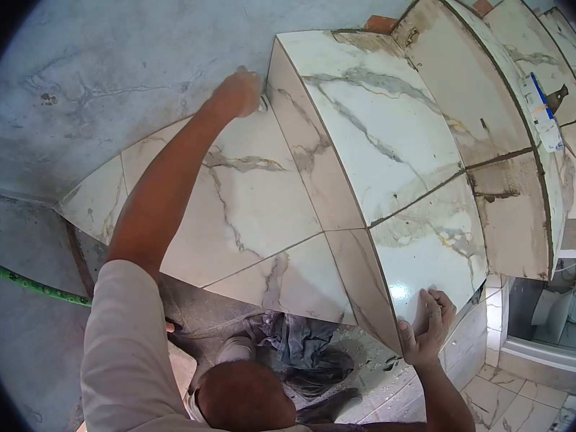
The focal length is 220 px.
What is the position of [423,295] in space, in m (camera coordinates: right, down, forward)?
(0.222, 0.132, 0.299)

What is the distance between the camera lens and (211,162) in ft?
1.49

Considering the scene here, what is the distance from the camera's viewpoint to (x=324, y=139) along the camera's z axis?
0.32 m

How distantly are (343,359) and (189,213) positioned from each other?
1.858ft

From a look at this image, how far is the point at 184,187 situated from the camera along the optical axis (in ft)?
0.83

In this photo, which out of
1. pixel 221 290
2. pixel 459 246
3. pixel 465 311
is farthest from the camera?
pixel 465 311

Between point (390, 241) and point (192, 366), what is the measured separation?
0.58 m

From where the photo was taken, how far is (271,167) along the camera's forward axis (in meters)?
0.48

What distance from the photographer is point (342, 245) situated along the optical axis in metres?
0.41

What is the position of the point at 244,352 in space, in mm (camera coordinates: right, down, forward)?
(-120, 357, 493)

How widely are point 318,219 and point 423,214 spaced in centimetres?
22.8

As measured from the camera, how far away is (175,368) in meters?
0.45

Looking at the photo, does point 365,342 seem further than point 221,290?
Yes

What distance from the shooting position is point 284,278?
465 millimetres

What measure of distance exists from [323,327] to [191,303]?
1.203 feet

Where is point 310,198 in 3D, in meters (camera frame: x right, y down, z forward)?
(0.049, -0.039, 0.480)

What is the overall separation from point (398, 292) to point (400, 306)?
2.6 cm

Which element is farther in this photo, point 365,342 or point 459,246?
point 365,342

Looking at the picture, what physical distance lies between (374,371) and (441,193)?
0.66m

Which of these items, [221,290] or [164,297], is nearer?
[221,290]

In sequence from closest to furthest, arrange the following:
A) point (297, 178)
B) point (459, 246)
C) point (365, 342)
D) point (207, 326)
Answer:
point (459, 246) → point (297, 178) → point (207, 326) → point (365, 342)

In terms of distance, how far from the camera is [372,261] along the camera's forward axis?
0.31m

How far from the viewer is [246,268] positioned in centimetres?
45.2
